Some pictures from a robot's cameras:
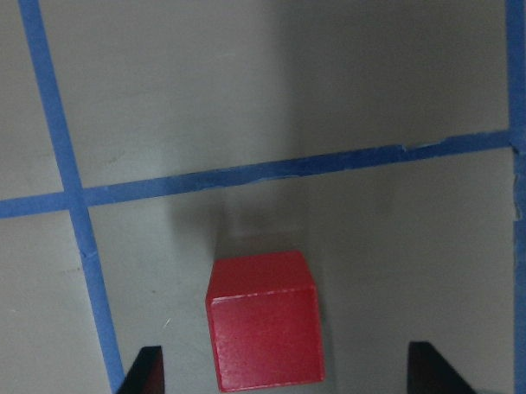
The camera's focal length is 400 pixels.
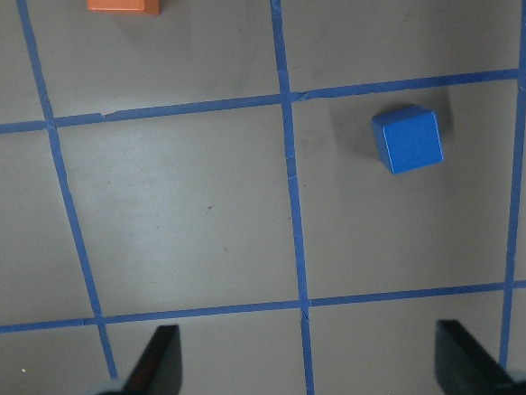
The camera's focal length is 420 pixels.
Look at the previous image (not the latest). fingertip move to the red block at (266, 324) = Left 1 cm, up 0 cm and forward 2 cm.
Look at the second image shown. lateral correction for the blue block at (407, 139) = Right 11 cm.
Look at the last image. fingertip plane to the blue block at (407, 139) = 23 cm.
